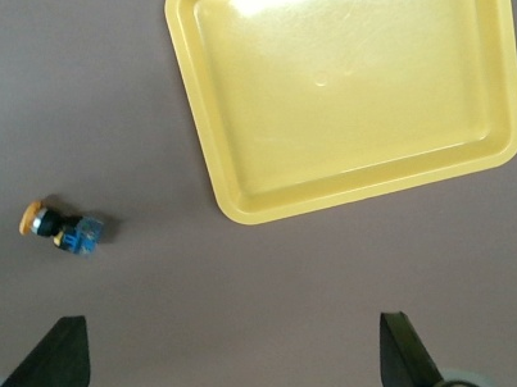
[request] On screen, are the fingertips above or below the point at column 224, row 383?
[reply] The fingertips appear above the point at column 224, row 383 in the image.
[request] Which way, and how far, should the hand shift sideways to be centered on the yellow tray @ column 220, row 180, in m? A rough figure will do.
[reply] About 0.04 metres to the left.
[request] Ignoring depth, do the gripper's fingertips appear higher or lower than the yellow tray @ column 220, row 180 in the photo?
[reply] In the photo, the gripper's fingertips appear lower than the yellow tray @ column 220, row 180.
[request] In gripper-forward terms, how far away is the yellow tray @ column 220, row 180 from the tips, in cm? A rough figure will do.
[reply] 36 centimetres more.
